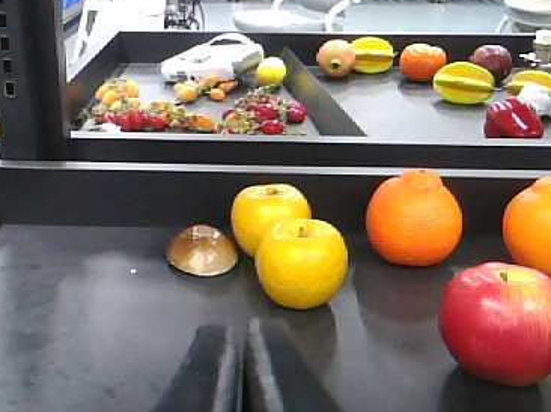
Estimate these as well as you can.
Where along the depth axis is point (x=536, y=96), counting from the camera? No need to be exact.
Estimated at 123 cm.

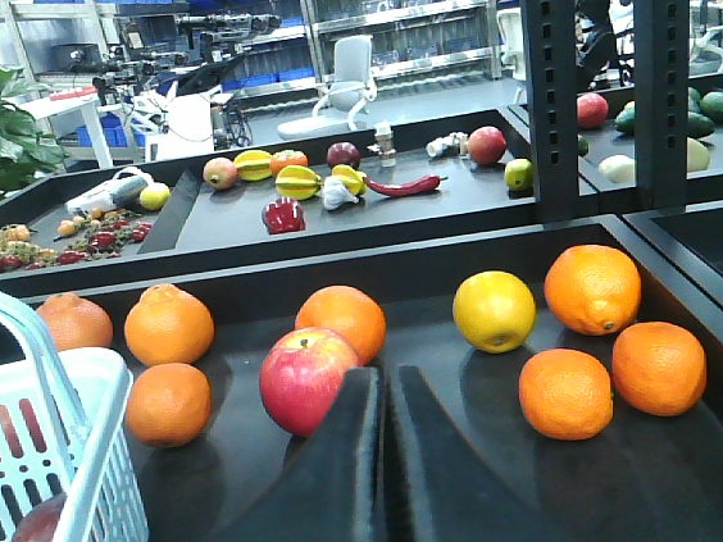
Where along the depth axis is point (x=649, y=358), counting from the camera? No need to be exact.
Estimated at 51 cm.

